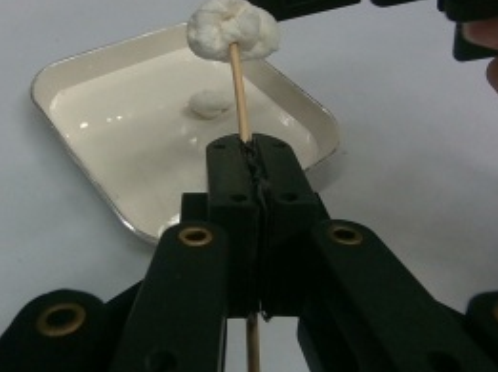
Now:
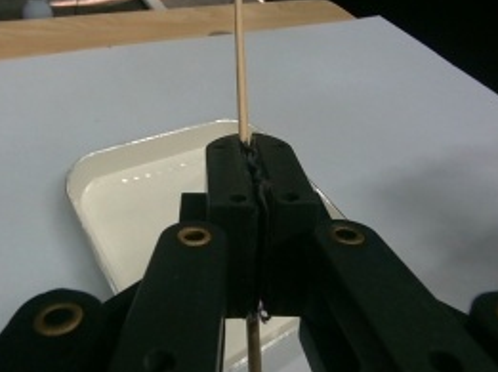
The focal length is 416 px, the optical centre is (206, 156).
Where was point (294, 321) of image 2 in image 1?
hidden
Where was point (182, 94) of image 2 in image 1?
[142, 8]
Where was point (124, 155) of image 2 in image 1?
[89, 64]
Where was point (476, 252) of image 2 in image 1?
[444, 121]
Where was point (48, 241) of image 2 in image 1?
[24, 150]
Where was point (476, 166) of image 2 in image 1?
[442, 47]
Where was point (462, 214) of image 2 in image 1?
[430, 89]
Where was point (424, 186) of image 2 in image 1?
[392, 68]
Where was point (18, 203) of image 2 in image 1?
out of view
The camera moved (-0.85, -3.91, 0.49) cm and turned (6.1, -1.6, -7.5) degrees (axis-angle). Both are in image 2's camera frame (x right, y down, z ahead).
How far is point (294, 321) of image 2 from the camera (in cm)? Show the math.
Match in image 1: hidden, so can't triangulate
Depth by eye ≈ 22.0 cm
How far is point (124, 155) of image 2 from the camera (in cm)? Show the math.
Match in image 1: (89, 64)
Lens distortion: small
Without the rotation = (89, 64) rotated by (-6.1, 1.6, 7.5) degrees = (113, 97)
Shift in y = 97 - 155 = -58 px
Pixels from centre = 97 - 156 = -59 px
Depth = (focal length * move down - pixels from centre * move ahead) / shift = (416 * (-3.91) - (-59) * 0.49) / (-58) = (-1626.56 - (-28.91)) / (-58) = -1597.65 / (-58) = 27.5 cm
